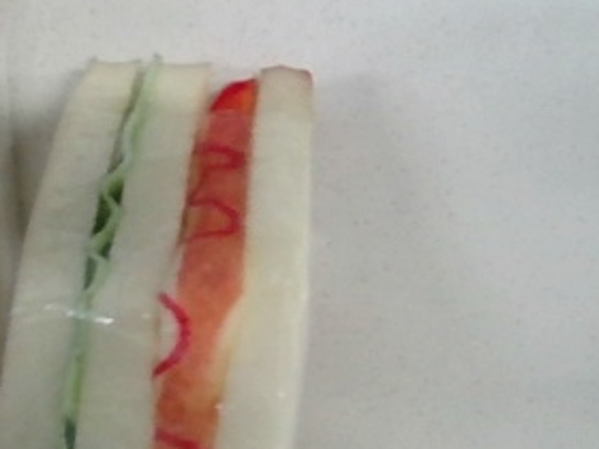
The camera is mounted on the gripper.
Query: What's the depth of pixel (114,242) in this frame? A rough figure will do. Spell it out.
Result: One hundred forty-five millimetres
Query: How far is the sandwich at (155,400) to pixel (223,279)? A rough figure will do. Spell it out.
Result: Twenty-four millimetres
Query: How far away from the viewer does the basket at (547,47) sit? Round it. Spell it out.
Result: Not in view
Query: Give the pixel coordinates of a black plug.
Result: Can't see any black plug
